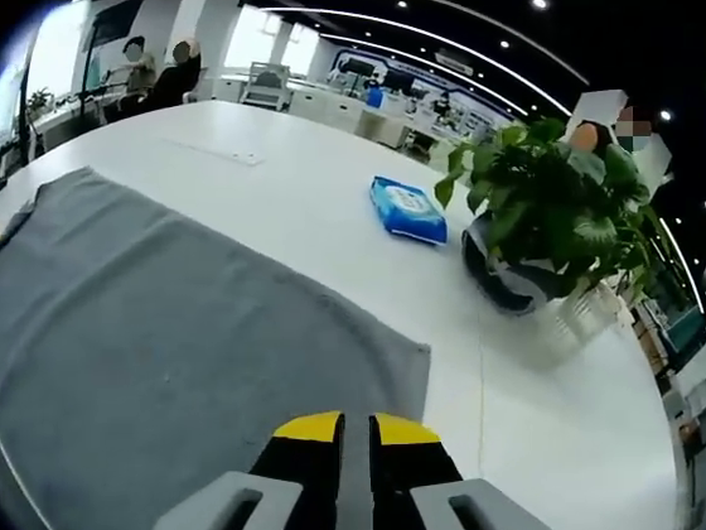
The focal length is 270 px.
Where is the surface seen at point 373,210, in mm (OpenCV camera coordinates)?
(36, -95, 454)

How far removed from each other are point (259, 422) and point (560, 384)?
1.299 ft

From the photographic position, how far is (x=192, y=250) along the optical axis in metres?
0.251

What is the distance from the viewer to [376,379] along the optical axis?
0.210 metres

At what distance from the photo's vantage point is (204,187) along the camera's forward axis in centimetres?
35.3

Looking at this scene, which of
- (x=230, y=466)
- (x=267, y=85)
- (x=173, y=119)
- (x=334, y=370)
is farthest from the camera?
(x=267, y=85)

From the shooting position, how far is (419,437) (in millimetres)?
80

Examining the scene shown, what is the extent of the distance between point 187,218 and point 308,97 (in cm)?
262.1

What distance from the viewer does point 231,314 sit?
0.211m

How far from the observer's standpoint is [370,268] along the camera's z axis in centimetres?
32.5

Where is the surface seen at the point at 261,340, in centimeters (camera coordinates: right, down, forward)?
(-7.5, 6.1, 20.3)

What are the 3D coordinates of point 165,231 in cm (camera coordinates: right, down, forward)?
(-22.0, -4.5, 25.7)

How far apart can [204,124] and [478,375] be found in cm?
86.5

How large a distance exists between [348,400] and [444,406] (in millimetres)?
92

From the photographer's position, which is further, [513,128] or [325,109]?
[325,109]

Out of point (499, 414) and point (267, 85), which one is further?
point (267, 85)

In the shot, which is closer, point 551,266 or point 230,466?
point 230,466

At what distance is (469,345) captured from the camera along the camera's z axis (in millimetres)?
278

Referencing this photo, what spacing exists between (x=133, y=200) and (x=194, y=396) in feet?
1.020

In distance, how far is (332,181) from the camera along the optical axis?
498 millimetres

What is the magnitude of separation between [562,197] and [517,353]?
21.0 cm

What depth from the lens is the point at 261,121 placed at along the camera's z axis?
29.53 inches

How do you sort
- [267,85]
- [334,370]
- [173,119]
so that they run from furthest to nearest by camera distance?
[267,85], [173,119], [334,370]
